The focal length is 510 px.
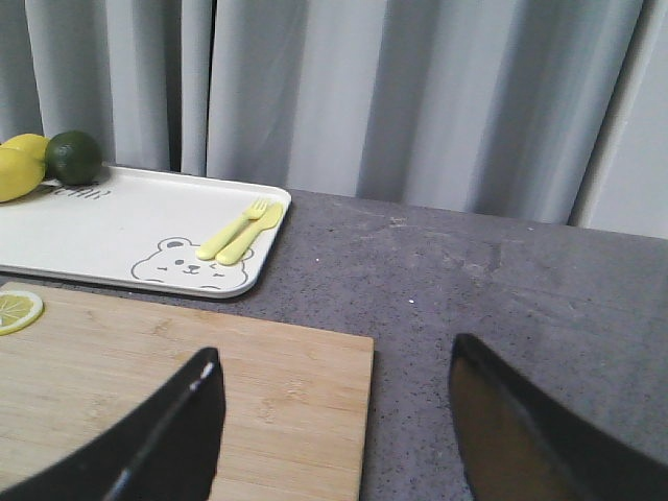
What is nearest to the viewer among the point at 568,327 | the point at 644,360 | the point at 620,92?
the point at 644,360

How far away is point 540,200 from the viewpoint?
2.456 ft

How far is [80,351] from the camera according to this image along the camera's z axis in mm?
389

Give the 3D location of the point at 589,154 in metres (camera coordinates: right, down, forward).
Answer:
(0.353, -0.114, 0.708)

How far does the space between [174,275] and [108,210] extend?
174 mm

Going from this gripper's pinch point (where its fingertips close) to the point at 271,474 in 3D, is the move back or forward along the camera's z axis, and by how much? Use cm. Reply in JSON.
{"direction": "forward", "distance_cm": 19.3}

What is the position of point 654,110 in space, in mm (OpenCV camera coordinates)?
(395, -157, 632)

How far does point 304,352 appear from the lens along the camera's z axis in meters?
0.41

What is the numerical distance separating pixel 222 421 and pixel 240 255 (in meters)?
0.45

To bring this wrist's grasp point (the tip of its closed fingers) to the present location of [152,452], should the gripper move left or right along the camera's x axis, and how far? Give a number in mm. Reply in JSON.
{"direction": "left", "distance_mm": 28}

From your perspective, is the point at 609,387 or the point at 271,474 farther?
the point at 609,387

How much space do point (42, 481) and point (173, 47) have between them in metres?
0.73

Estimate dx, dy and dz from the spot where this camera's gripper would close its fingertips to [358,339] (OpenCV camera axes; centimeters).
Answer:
(2.0, 5.2, 31.2)

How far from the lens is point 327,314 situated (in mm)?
486

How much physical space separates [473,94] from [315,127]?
0.22 meters

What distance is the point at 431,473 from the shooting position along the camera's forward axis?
1.115 ft

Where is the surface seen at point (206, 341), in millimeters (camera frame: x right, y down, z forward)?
(-99, 82, 410)

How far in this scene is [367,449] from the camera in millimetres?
352

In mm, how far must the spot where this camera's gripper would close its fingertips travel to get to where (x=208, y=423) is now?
33

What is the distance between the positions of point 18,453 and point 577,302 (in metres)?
0.51

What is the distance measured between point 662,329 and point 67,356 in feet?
1.76

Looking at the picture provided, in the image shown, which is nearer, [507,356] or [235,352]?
[235,352]

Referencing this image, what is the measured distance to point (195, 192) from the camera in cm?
69.6

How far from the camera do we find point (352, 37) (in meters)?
0.67

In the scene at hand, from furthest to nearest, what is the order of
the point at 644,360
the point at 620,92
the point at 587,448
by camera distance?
the point at 620,92 → the point at 644,360 → the point at 587,448

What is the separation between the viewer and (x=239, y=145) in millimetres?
751

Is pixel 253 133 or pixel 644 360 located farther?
pixel 253 133
